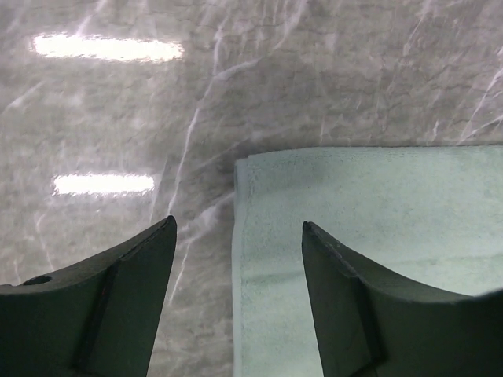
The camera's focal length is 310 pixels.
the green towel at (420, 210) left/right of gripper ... Right
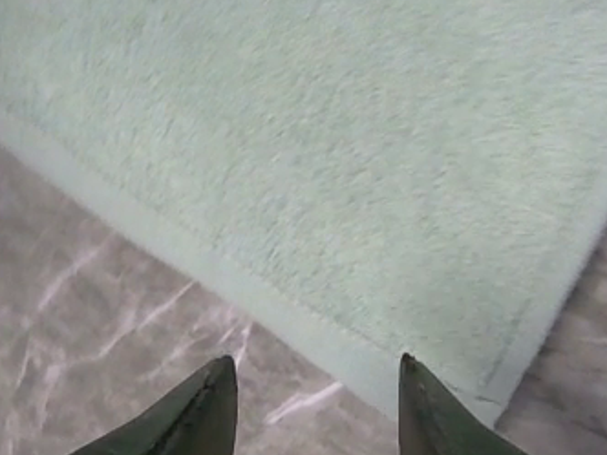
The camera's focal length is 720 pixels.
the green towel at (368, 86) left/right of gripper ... Right
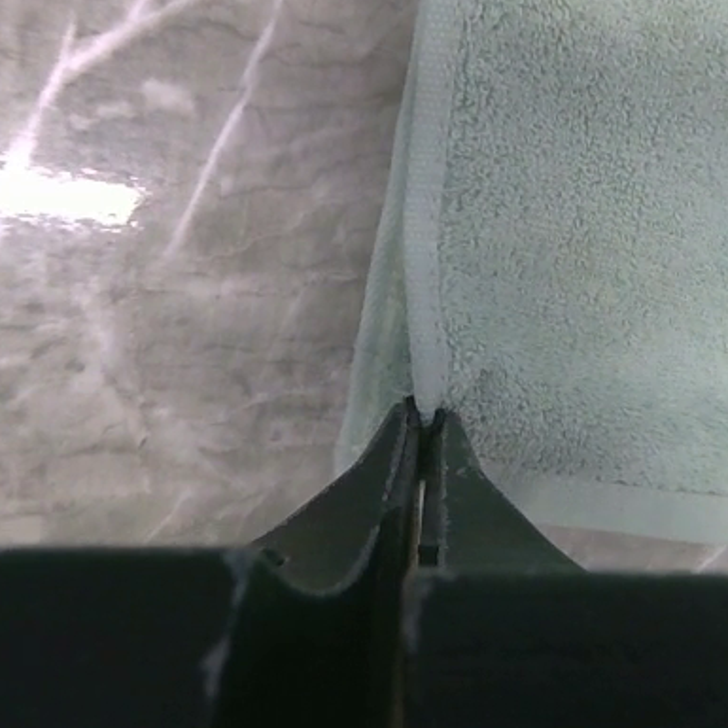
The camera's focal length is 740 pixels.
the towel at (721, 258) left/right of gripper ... Right
